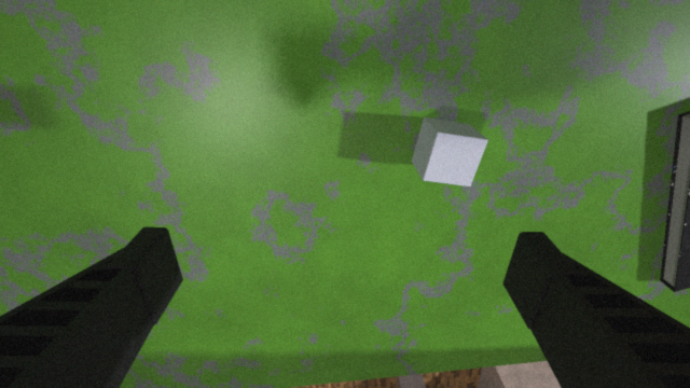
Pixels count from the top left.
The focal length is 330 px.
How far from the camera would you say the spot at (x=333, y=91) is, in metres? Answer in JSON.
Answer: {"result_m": 0.191}
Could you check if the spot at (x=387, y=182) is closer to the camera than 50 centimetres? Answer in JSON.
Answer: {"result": true}
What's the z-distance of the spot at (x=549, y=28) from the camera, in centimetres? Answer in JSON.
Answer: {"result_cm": 18.0}
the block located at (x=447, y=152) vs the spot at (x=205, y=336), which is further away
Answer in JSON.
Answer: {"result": "spot at (x=205, y=336)"}
